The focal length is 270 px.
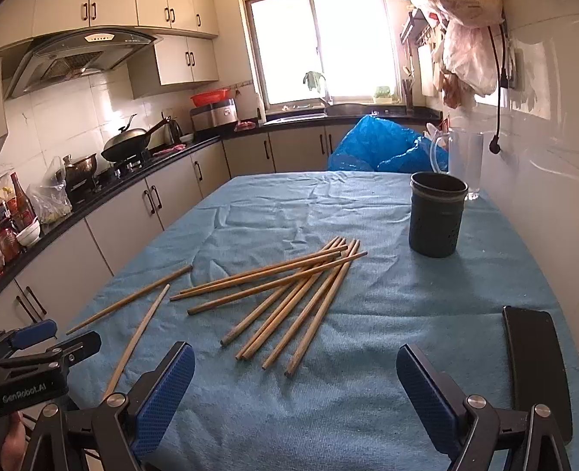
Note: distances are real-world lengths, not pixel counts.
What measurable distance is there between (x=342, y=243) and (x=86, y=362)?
0.396 meters

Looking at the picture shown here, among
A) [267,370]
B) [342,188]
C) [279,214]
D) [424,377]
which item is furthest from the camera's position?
[342,188]

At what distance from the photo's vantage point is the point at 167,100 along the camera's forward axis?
1.843 meters

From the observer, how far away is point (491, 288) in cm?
25.6

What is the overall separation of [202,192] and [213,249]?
127.8cm

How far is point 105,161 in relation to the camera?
138.6 centimetres

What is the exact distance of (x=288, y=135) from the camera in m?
1.615

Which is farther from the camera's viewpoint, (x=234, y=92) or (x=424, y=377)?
(x=234, y=92)

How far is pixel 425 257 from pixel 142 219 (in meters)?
1.215

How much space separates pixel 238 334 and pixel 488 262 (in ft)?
1.135

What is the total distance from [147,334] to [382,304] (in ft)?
0.924

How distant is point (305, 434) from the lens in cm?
15.7

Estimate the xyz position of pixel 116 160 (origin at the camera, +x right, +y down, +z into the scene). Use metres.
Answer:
(-0.986, -0.467, 1.249)

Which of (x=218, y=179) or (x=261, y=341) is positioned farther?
(x=218, y=179)

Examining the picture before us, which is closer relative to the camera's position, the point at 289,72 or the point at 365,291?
the point at 365,291

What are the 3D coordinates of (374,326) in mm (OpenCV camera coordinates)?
(86, 89, 246)

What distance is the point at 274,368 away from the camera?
21.9cm

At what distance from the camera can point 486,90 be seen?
1.656 feet

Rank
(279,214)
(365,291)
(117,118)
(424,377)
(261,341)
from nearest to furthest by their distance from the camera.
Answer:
1. (424,377)
2. (261,341)
3. (365,291)
4. (279,214)
5. (117,118)

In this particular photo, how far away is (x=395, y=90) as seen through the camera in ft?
5.710

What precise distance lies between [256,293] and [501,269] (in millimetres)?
339

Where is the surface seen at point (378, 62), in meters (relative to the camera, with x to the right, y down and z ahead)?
(0.676, -1.391, 1.681)

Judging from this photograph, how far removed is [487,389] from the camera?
0.152 m
